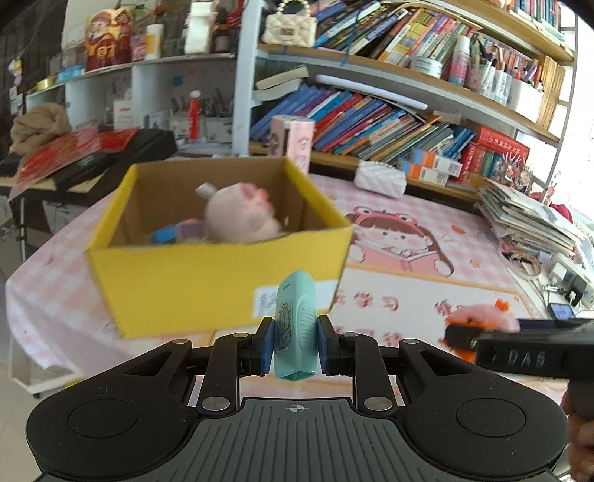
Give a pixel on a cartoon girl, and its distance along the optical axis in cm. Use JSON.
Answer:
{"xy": [401, 241], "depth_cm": 48.7}

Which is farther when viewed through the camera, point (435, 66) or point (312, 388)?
point (435, 66)

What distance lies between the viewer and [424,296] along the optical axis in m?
0.370

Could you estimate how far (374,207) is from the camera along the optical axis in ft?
1.923

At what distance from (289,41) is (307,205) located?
0.491 meters

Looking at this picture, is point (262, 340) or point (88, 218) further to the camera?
point (88, 218)

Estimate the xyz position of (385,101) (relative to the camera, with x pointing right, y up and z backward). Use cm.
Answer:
(23.6, 42.2, -64.6)

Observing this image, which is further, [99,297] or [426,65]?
[426,65]

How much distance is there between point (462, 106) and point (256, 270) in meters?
0.955

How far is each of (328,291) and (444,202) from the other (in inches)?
23.48

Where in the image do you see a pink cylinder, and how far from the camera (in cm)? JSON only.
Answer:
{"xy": [293, 142], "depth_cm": 47.8}

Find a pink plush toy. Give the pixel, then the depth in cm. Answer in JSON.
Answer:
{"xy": [240, 215], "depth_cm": 29.0}

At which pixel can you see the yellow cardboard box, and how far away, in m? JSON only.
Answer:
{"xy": [208, 281], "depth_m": 0.234}

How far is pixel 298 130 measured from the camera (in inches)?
18.49

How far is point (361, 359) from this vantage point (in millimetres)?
81

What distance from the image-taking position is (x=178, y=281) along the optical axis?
223 millimetres

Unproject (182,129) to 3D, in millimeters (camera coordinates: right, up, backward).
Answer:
(-396, 431, -818)

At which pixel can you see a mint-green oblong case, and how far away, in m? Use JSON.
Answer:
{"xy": [297, 326], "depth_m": 0.128}

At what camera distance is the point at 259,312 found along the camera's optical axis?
0.924 ft

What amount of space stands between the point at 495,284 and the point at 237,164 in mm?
491

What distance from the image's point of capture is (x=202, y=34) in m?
0.481

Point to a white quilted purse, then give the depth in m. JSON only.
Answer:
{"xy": [378, 179], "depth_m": 0.620}

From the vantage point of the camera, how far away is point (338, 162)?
70.7 cm
